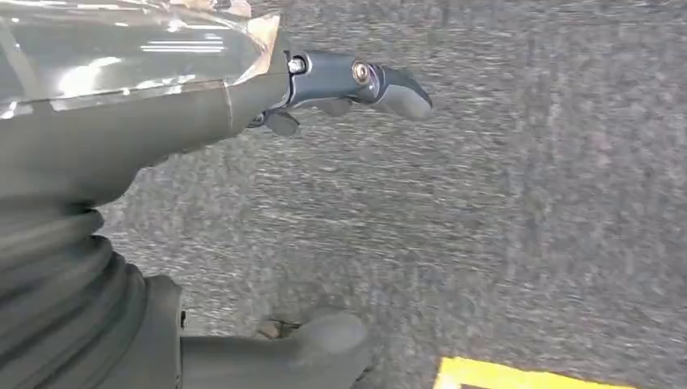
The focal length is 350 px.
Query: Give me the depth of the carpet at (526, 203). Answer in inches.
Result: 9.9 inches
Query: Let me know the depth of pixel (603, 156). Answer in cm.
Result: 25.1 centimetres
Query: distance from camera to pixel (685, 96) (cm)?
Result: 25.1 centimetres
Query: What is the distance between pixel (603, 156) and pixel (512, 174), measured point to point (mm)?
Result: 66 millimetres
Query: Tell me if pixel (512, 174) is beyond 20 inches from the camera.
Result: no
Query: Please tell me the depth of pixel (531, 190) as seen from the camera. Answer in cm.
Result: 25.3 centimetres
